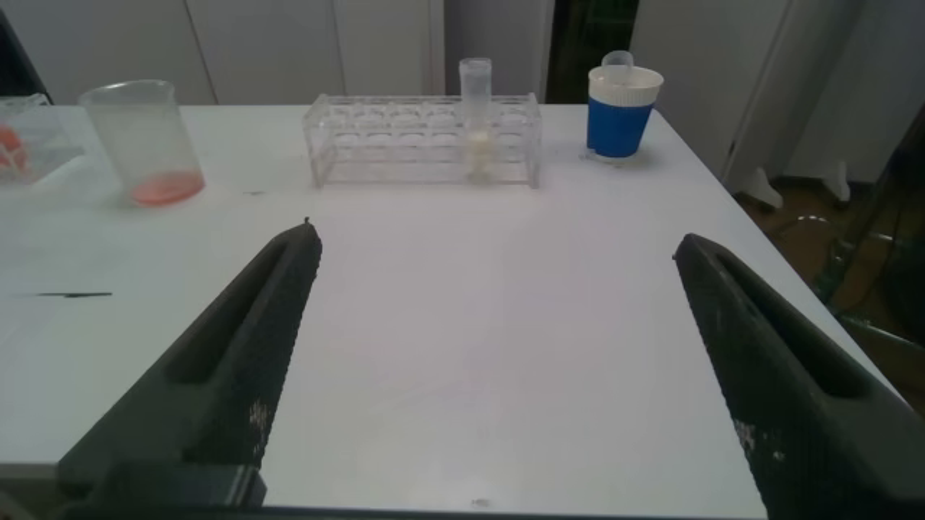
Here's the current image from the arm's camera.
The width across the cup at (x=625, y=85) works out to 0.068 metres.
